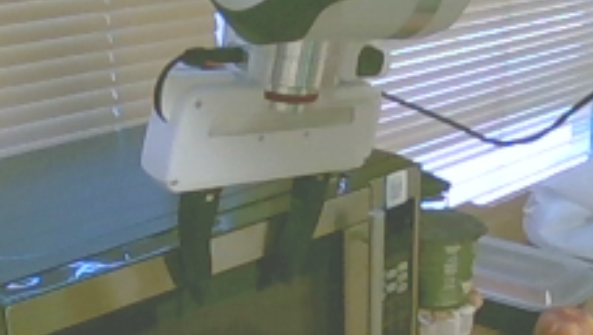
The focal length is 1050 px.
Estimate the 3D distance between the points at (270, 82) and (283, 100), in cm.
2.3
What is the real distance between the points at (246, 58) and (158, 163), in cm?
9.3
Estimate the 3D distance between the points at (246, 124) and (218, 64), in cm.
4.9
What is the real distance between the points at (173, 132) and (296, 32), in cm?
14.1
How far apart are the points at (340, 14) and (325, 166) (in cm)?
22.7
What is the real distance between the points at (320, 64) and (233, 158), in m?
0.089
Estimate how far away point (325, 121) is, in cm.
78.7
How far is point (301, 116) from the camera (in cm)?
76.8
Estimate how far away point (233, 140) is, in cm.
73.0
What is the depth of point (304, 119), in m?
0.771
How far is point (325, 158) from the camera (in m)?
0.801
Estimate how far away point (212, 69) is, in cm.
70.8
